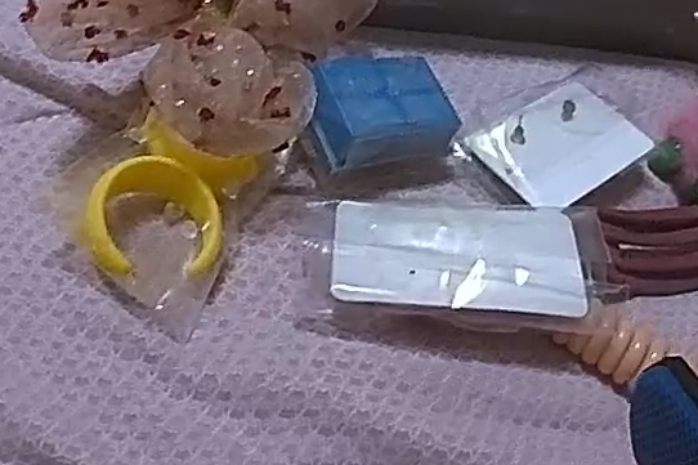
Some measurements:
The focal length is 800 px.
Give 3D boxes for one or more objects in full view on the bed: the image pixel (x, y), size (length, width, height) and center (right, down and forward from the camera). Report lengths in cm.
clear plastic packet: [501, 268]; [8.2, 3.8, 1.8]; [3.2, 1.1, 22.1] cm
clear plastic packet: [148, 217]; [5.9, 5.8, 1.7]; [-5.5, -1.0, 21.3] cm

